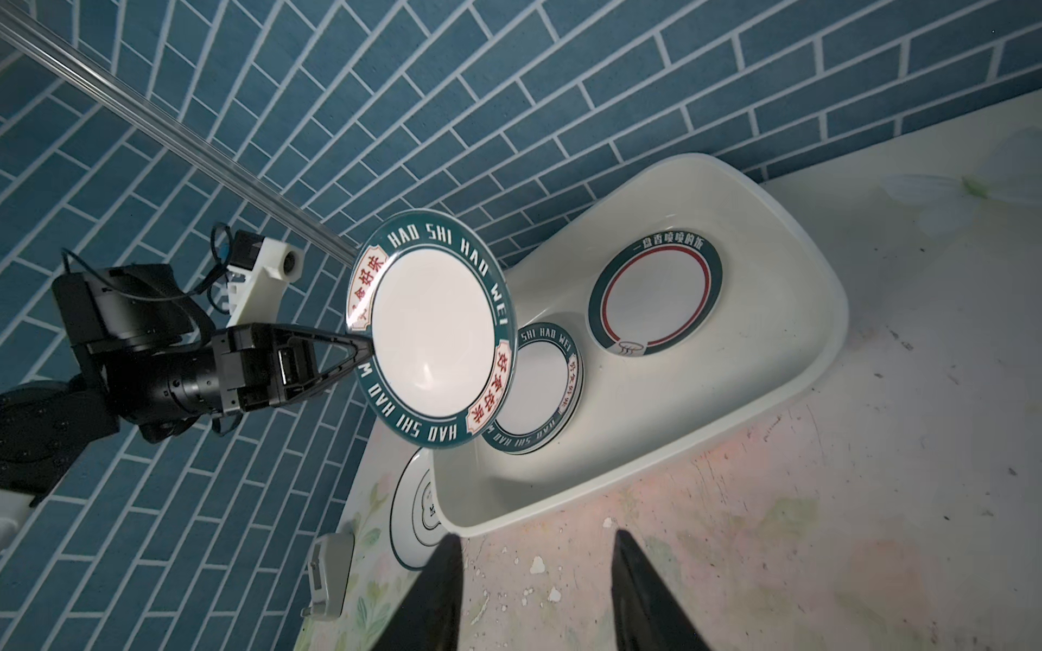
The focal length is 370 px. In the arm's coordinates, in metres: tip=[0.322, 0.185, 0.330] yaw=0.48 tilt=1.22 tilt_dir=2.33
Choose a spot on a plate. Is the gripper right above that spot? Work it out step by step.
Plate: at (429, 297)
Going straight down, the gripper lands at: (759, 610)
Error right in the image ≈ -0.134 m
Error up in the image ≈ 0.196 m
Image right, in the arm's axes = (cos(yaw), sin(yaw)) = (cos(0.48), sin(0.48)) = (0.887, 0.462)
Image up, in the arm's axes = (-sin(yaw), cos(yaw)) = (-0.462, 0.887)
Move = error right * image right + error up * image up = -0.134 * (0.887, 0.462) + 0.196 * (-0.462, 0.887) = (-0.209, 0.112) m
Target = tip + move = (0.322, 0.185) + (-0.209, 0.112) = (0.113, 0.297) m
Distance to move = sqrt((-0.209)^2 + 0.112^2) = 0.237 m
Lined up (within 0.02 m)? 0.237 >= 0.02, so no
